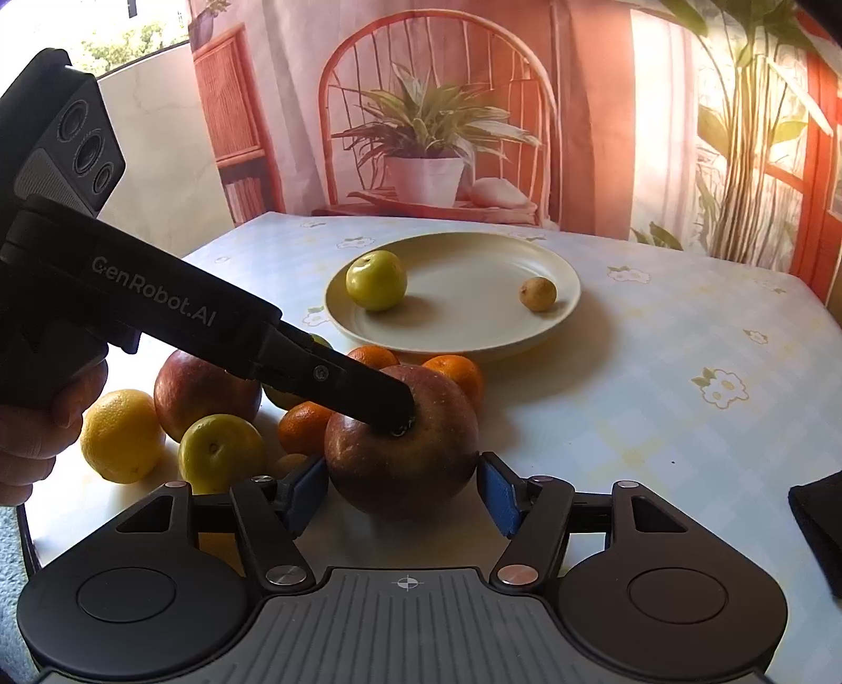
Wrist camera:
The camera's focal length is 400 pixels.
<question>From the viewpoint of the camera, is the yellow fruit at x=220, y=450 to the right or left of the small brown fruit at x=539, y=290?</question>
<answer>Left.</answer>
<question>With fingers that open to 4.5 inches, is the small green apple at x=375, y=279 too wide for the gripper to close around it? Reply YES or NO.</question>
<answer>NO.</answer>
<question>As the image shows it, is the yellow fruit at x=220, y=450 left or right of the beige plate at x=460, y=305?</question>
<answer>Left.</answer>
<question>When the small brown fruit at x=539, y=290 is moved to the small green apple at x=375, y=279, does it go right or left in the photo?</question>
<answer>Left.</answer>
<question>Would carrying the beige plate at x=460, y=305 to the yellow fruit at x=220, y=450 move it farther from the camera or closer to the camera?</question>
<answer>Closer.</answer>
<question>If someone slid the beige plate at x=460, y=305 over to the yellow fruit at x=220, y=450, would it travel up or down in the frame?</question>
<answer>Down.</answer>
